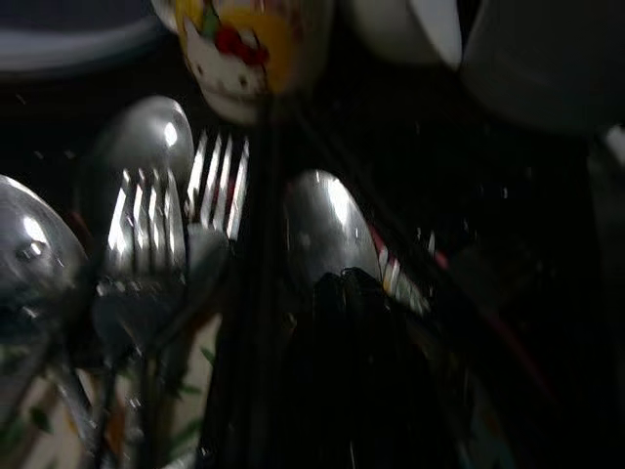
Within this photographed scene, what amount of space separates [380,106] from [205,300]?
0.534ft

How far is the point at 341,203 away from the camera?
0.149 metres

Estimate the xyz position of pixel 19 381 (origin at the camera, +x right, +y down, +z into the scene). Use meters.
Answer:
(-0.088, 0.045, 0.118)

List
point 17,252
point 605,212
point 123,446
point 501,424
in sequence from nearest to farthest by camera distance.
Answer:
1. point 501,424
2. point 123,446
3. point 17,252
4. point 605,212

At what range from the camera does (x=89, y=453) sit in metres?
0.109

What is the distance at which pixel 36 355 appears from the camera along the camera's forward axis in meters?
0.122

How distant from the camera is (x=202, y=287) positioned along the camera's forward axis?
0.445 feet

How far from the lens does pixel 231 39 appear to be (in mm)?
184

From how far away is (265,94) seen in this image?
0.676ft

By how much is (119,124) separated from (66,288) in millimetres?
71

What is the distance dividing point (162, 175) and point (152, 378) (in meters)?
0.074

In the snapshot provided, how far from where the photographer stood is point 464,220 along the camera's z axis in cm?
19.3

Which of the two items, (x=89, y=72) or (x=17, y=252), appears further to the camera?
(x=89, y=72)

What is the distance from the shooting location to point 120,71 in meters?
0.251

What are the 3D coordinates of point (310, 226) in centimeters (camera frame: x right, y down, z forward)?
(-0.2, -0.2, 14.6)

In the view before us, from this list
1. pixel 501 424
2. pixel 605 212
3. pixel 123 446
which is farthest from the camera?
pixel 605 212

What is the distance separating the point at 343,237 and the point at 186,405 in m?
0.075

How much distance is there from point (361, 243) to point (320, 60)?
0.120 m

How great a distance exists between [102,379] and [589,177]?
251 mm

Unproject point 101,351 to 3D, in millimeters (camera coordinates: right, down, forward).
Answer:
(-66, 37, 123)

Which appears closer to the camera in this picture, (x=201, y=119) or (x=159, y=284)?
(x=159, y=284)

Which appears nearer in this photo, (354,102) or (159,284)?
(159,284)

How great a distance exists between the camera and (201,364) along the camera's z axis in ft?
0.431
